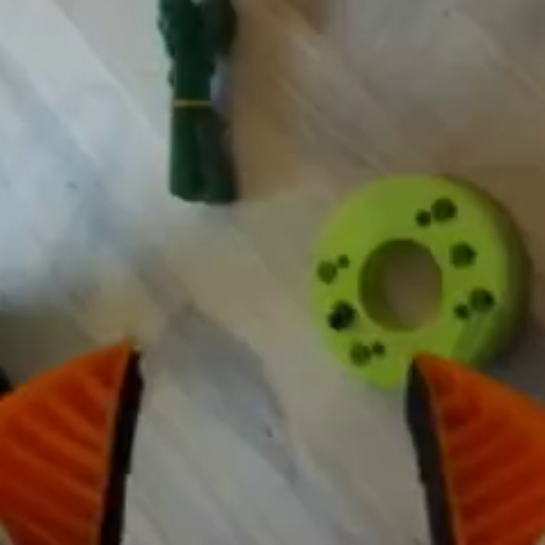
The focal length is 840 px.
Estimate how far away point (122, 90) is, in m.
0.434
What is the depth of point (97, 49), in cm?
44.1
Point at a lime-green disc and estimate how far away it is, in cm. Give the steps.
Pixel: (427, 220)
Opposite edges: (312, 305), (521, 245)
Size in pixels = sqrt((521 - 312)^2 + (305 - 245)^2) = 217 px
Real size: about 8.8 cm
Distance = focal length * real size / size in pixels = 840 * 8.8 / 217 = 34.1 cm
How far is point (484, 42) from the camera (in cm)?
31.9
